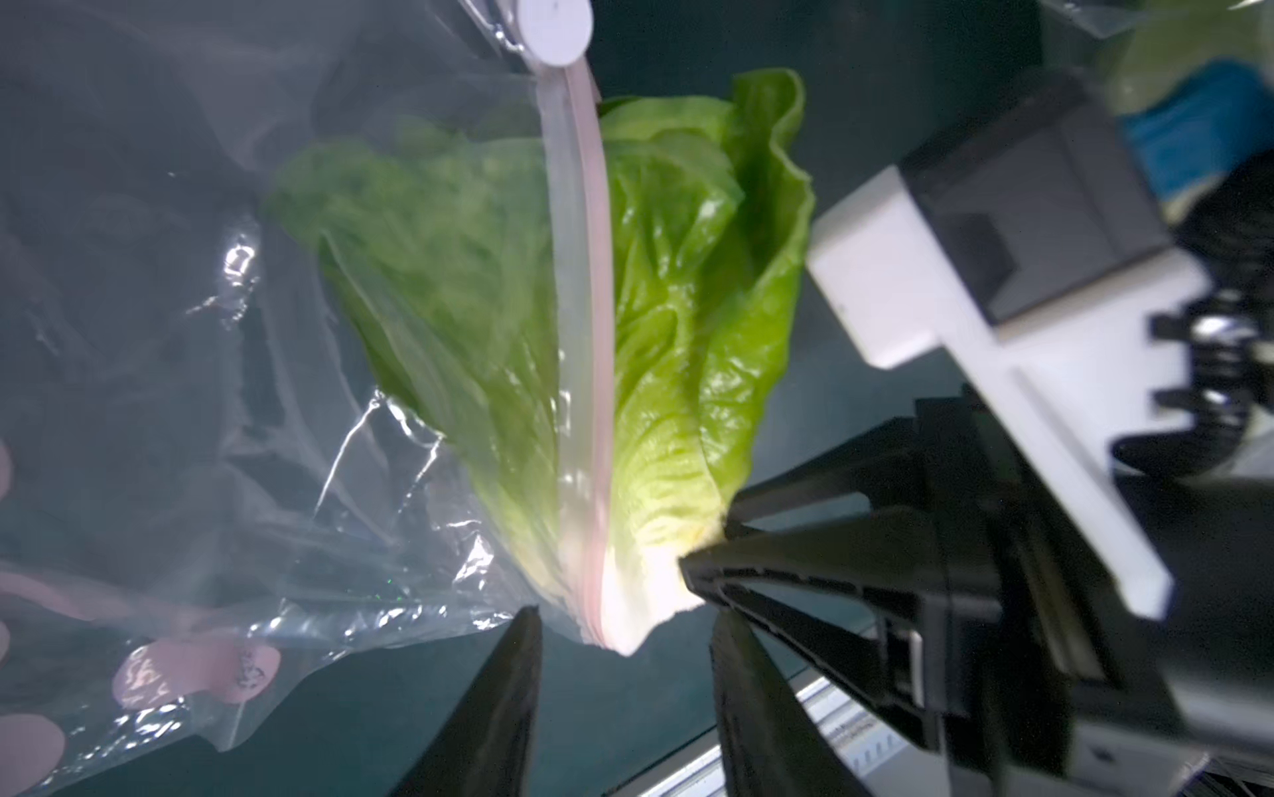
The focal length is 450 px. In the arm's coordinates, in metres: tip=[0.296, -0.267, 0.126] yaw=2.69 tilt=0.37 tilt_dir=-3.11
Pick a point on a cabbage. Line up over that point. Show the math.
Cabbage: pixel (422, 225)
Spot straight below the gripper: (603, 570)
Error right in the image ~ -0.034 m
Error up in the image ~ 0.079 m
Image right, in the arm's axes = (cos(yaw), sin(yaw)) = (cos(2.69), sin(2.69)) = (-0.900, 0.436)
Image up, in the arm's axes = (-sin(yaw), cos(yaw)) = (-0.436, -0.900)
Move = error right * image right + error up * image up = -0.034 * (-0.900, 0.436) + 0.079 * (-0.436, -0.900) = (-0.004, -0.086) m
Goal = tip + move = (0.296, -0.267) + (-0.004, -0.086) = (0.292, -0.353) m
Length of the move = sqrt((-0.004)**2 + (-0.086)**2) = 0.086 m
Lined up to begin with (within 0.02 m)? 0.086 >= 0.02, so no
